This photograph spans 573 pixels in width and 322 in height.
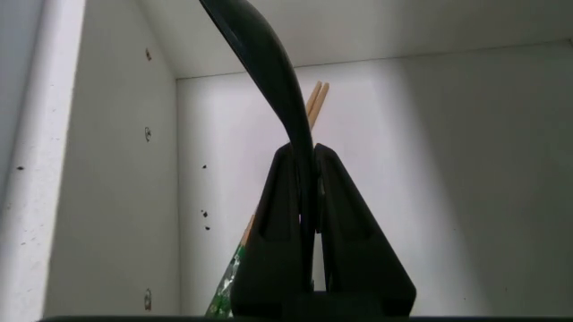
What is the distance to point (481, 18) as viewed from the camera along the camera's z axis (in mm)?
252

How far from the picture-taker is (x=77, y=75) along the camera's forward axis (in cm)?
12.1

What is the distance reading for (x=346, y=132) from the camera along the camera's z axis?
0.26m

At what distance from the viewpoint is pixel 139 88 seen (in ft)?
0.60

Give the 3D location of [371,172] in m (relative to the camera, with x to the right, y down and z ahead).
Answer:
(0.073, 0.008, 0.244)

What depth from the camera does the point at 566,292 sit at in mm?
212

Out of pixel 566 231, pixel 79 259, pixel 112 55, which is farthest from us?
pixel 566 231

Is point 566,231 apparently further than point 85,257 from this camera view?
Yes

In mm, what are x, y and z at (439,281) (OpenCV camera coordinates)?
(116, 89, 214)

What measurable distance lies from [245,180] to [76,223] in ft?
0.46

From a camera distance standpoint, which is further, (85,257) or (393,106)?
(393,106)

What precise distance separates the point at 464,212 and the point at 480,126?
0.274ft

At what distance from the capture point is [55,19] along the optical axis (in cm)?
12.4

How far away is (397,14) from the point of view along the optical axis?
23.6 centimetres

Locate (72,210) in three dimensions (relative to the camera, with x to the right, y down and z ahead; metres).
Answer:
(-0.079, 0.018, 0.108)

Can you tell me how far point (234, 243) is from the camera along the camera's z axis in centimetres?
22.5

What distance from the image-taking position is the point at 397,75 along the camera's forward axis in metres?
0.28

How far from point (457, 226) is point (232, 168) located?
0.19m

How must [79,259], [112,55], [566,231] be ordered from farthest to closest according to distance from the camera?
[566,231]
[112,55]
[79,259]

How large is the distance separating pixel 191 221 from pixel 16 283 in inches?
5.66

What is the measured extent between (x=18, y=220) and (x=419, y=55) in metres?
0.32

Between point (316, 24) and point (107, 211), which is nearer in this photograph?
point (107, 211)

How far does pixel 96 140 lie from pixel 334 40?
204 mm
